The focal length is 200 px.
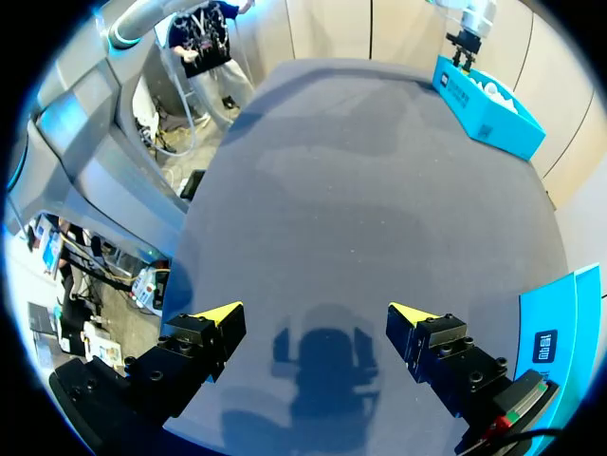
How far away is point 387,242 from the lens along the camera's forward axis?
27.9 centimetres

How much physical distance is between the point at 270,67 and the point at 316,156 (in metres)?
1.979

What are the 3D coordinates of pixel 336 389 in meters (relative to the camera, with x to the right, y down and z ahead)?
(0.026, 0.202, 0.200)

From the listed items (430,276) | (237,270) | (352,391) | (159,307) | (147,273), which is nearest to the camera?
(352,391)

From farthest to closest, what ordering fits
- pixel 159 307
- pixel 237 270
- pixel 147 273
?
pixel 147 273, pixel 159 307, pixel 237 270

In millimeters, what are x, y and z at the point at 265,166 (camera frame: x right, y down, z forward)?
(-99, -129, 361)

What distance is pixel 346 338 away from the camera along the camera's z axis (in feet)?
0.754

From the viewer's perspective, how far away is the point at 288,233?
0.298m

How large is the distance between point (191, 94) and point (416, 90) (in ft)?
7.719

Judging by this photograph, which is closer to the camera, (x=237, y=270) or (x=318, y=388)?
(x=318, y=388)

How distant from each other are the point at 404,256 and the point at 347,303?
10.6cm

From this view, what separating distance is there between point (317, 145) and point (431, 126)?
303 mm

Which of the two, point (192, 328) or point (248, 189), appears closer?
point (192, 328)

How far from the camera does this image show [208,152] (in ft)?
5.133

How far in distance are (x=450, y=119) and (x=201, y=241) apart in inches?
27.16

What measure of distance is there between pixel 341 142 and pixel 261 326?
36.1cm

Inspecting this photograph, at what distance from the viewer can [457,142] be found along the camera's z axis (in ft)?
1.197

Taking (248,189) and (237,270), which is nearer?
(237,270)

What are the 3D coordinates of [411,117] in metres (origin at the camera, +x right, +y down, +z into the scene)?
(0.243, -0.299, 0.408)

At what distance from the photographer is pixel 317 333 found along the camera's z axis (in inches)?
9.28

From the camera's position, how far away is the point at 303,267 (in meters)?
0.275

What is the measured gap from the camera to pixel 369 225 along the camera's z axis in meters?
0.292

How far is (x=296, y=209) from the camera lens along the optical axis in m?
0.314
